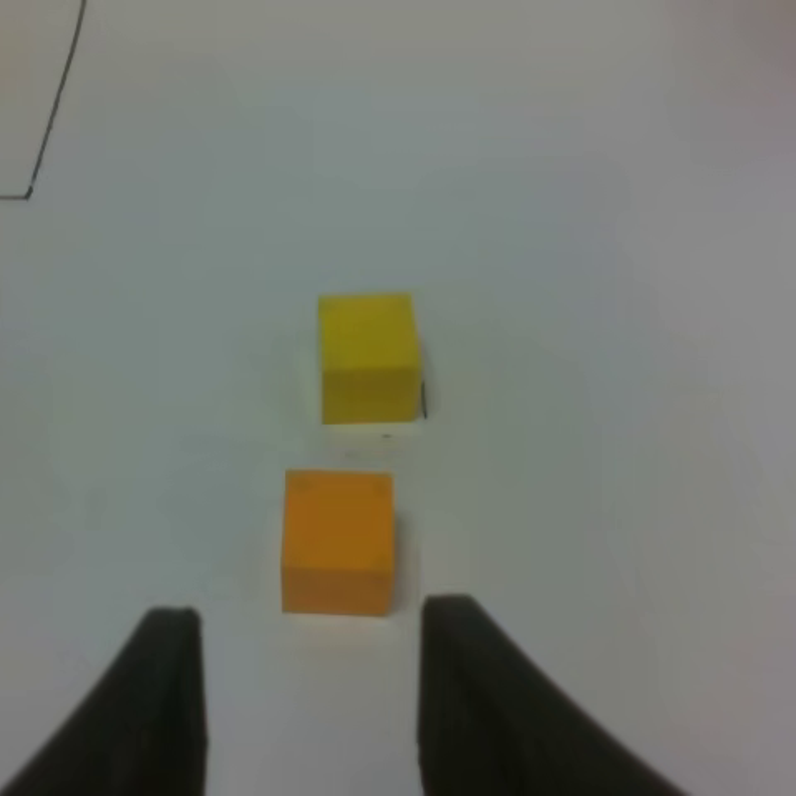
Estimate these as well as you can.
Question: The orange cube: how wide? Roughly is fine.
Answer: 39 mm.

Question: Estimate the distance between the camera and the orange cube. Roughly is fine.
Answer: 360 mm.

